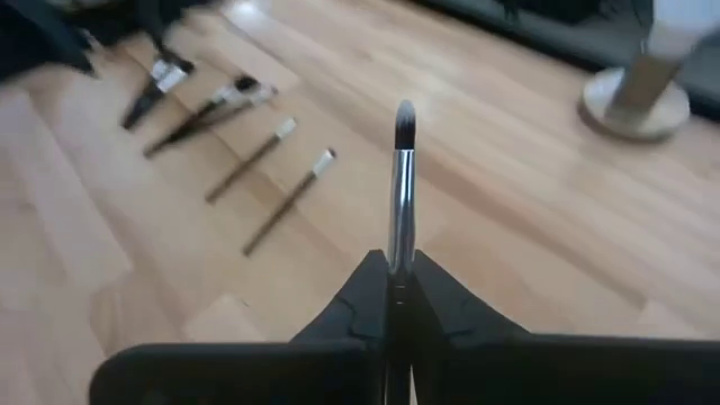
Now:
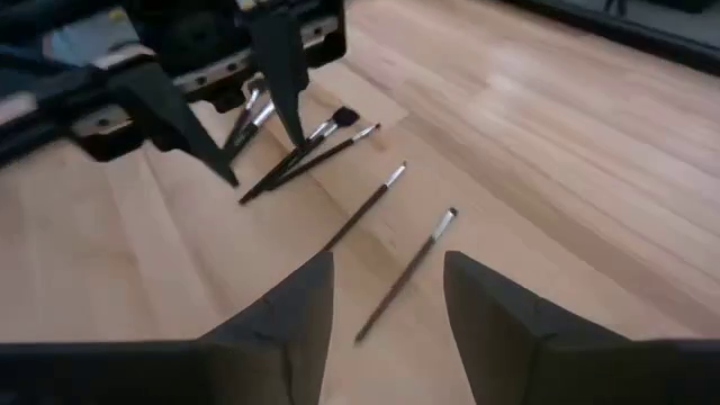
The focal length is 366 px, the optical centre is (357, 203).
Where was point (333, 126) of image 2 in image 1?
[234, 91]
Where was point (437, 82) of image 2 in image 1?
[329, 56]
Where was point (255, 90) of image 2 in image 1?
[160, 60]
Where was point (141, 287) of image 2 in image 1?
[40, 230]
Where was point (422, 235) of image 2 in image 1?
[303, 171]
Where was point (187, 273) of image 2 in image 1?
[89, 215]
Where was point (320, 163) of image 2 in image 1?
[220, 121]
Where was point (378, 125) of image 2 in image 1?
[275, 90]
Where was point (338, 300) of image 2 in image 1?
[230, 226]
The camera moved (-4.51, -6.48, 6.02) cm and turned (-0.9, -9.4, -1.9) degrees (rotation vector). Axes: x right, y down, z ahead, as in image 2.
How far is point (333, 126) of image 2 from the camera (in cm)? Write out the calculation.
Match in image 1: (234, 91)
Lens distortion: small
With the camera's turn undone = (234, 91) rotated by (0.9, 9.4, 1.9) degrees = (301, 86)
Shift in y = 86 − 126 = -40 px
Pixels from centre = 86 − 203 = -117 px
Depth = (focal length × move down − pixels from centre × move ahead) / shift = (366 × (-6.48) − (-117) × 6.02) / (-40) = (-2371.68 − (-704.34)) / (-40) = -1667.34 / (-40) = 41.7 cm
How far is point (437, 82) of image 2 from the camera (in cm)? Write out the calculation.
Match in image 1: (329, 56)
Lens distortion: small
With the camera's turn undone = (329, 56) rotated by (0.9, 9.4, 1.9) degrees = (394, 49)
Shift in x = 394 − 437 = -43 px
Pixels from centre = 394 − 357 = 37 px
Depth = (focal length × move right − pixels from centre × move ahead) / shift = (366 × (-4.51) − 37 × 6.02) / (-43) = (-1650.66 − 222.74) / (-43) = -1873.4 / (-43) = 43.6 cm
